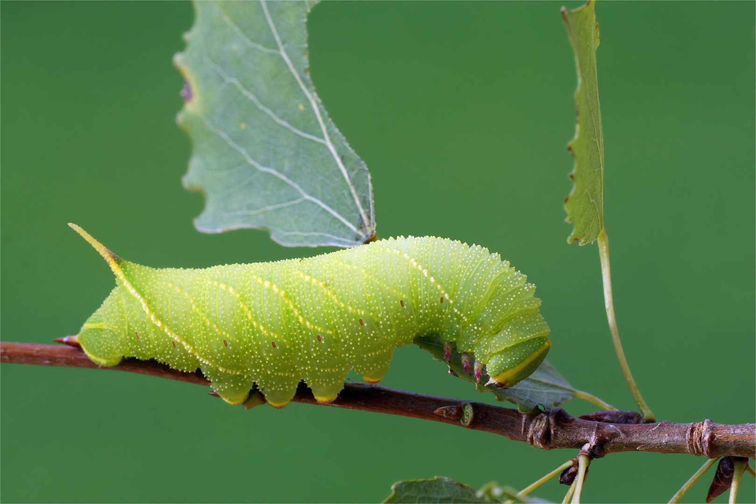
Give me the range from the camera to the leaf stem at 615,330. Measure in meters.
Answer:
about 0.100 meters
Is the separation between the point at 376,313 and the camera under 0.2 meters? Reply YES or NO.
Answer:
YES
